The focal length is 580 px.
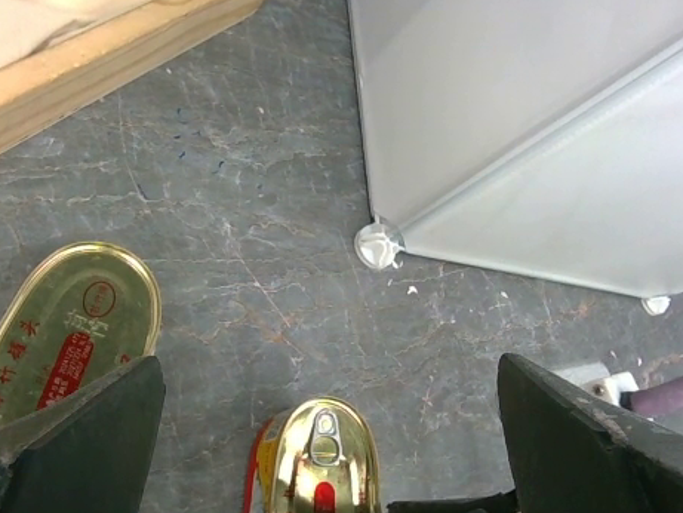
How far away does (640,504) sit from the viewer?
73mm

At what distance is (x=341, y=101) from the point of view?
50.6cm

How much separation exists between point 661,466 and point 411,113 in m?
0.397

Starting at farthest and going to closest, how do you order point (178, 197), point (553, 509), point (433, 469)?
point (433, 469)
point (178, 197)
point (553, 509)

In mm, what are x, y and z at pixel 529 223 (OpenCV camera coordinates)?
(142, -25, 439)

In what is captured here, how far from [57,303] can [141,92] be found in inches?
7.09

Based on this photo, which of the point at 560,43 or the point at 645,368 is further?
the point at 645,368

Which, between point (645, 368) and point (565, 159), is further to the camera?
point (645, 368)

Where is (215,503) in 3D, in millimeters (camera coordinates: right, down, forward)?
(-72, 142, 322)

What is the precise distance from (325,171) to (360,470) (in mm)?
236

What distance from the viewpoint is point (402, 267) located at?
1.555 ft

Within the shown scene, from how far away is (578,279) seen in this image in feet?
1.909

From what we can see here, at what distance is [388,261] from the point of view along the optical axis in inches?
17.96

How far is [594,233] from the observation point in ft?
1.542

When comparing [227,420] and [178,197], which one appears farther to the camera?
[178,197]

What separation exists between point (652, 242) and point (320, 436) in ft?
1.144

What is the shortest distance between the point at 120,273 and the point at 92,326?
3.2cm

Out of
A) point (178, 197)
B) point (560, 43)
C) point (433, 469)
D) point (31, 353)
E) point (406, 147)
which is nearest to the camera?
point (31, 353)

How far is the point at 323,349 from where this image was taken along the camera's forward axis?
402mm

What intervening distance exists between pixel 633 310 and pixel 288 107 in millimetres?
450

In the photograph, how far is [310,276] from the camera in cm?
42.0

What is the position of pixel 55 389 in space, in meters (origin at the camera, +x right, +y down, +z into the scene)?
(-0.135, 0.062, 0.266)

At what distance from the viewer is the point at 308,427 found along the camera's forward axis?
12.93 inches
